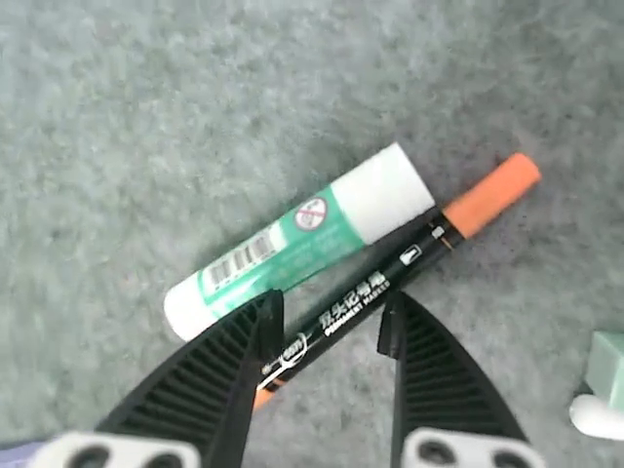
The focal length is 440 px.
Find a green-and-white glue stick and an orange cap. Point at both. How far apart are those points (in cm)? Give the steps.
Green-and-white glue stick: at (382, 194), depth: about 11.7 cm
Orange cap: at (505, 184), depth: about 11.9 cm
Offset in the image plane: about 3.4 cm
Depth offset = 11.9 - 11.7 = 0.2 cm
Total distance = sqrt(offset in the image plane^2 + depth offset^2) = sqrt(3.4^2 + 0.2^2) = 3.4 cm
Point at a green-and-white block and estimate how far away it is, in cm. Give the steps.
Pixel: (605, 366)
Edges: (604, 332), (604, 401)
Size in pixels = 401 - 332 = 69 px
True size: about 1.8 cm
Depth = focal length * true size / size in pixels = 440 * 1.8 / 69 = 11.5 cm
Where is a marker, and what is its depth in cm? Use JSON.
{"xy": [455, 223], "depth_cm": 12.2}
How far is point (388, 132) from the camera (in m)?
0.129
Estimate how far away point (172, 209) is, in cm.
14.8
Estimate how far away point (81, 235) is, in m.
0.157
